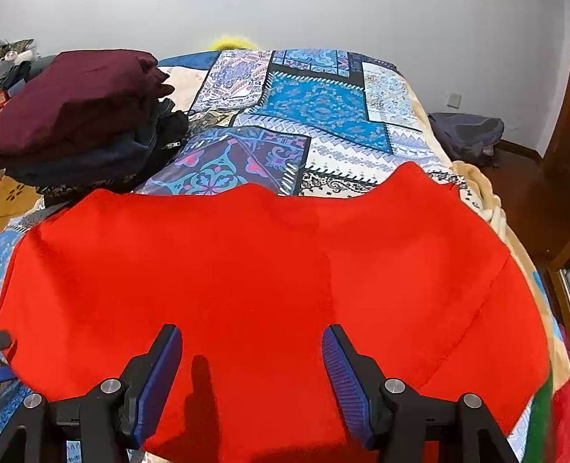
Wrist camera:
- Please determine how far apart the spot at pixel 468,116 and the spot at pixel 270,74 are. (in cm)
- roughly 119.4 cm
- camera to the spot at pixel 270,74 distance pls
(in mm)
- I'd estimate 582 mm.
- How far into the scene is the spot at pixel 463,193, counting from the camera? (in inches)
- Looks like 11.2 in.
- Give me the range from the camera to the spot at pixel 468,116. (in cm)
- 116.9 cm.
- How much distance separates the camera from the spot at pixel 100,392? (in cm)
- About 5.8 cm.
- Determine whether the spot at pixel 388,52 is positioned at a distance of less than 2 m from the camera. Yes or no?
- Yes.
